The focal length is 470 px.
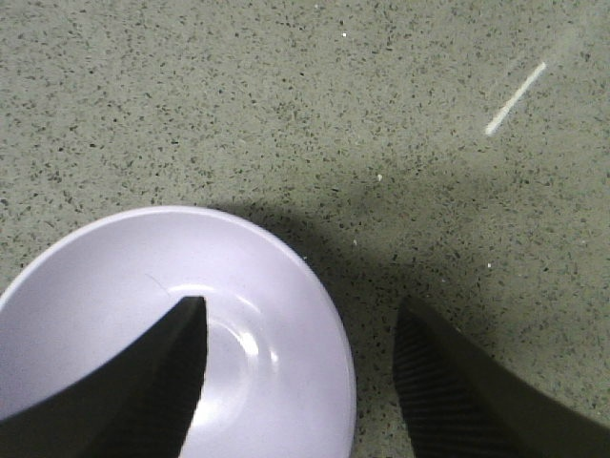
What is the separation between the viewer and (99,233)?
6.94 inches

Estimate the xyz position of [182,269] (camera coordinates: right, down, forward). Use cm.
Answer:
(-5.2, 2.4, 20.4)

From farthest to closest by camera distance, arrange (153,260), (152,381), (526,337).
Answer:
1. (526,337)
2. (153,260)
3. (152,381)

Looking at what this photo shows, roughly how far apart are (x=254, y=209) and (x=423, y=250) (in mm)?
88

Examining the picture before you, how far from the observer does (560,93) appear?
26.5cm

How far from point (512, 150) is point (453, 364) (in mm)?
198

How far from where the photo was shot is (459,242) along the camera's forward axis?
240 millimetres

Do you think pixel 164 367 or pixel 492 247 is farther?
pixel 492 247

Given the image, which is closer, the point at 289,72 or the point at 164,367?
the point at 164,367

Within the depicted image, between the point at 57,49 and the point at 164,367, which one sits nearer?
the point at 164,367

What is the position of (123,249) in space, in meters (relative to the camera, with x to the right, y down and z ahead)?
(-0.071, 0.014, 0.187)

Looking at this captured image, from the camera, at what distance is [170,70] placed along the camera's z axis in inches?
10.08

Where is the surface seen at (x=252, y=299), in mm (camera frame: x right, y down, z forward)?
(-23, 37, 206)

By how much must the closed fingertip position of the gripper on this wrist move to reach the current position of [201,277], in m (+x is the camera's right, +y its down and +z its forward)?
(-0.045, -0.002, 0.087)

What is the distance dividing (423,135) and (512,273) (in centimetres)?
8.3

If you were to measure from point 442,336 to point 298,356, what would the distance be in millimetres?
105

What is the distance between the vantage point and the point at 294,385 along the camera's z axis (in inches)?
7.60

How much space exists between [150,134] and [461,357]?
202 millimetres

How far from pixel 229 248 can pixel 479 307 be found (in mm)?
127

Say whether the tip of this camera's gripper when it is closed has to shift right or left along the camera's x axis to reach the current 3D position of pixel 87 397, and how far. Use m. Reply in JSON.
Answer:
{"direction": "left", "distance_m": 0.033}

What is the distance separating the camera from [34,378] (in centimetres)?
18.0

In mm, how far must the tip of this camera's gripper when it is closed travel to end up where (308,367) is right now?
73

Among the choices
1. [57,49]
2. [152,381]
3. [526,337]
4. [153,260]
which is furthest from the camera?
[57,49]

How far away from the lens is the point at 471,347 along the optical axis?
93 millimetres

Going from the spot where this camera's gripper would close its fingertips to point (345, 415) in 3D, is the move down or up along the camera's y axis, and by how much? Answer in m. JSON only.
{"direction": "down", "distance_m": 0.039}

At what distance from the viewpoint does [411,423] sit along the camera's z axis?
10.8 centimetres

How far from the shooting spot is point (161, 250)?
0.193m
